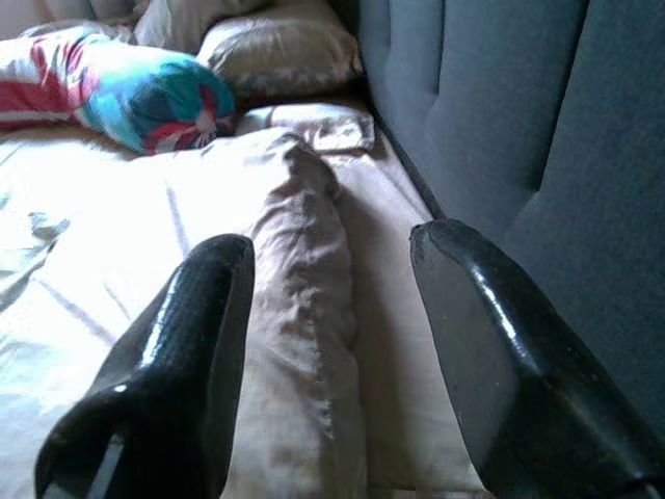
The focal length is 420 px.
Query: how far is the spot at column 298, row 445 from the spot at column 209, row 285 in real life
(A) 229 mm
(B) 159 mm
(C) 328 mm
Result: A
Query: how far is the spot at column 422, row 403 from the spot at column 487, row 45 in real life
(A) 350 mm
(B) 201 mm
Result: A
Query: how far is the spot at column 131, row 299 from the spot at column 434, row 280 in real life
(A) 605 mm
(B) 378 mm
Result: B
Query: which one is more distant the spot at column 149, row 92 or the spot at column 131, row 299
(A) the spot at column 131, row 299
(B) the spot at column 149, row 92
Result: B
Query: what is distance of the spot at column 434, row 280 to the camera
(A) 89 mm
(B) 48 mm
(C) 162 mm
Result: A
